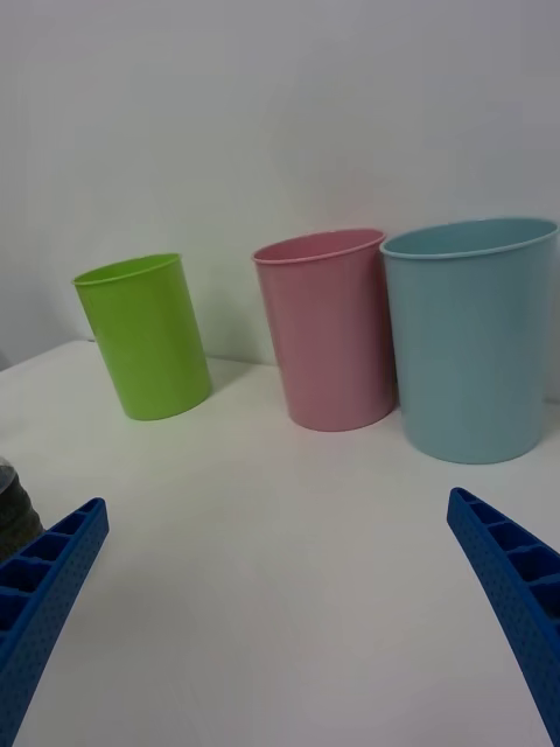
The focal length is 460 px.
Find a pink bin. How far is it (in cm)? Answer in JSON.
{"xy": [327, 315], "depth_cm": 51.7}
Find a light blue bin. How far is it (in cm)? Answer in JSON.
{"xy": [469, 325], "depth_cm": 42.2}
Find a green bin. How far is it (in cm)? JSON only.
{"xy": [146, 328], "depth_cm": 65.0}
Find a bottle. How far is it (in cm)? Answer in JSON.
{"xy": [18, 522], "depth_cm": 38.4}
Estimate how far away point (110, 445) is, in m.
0.66
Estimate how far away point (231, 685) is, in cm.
31.5
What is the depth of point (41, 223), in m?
1.06
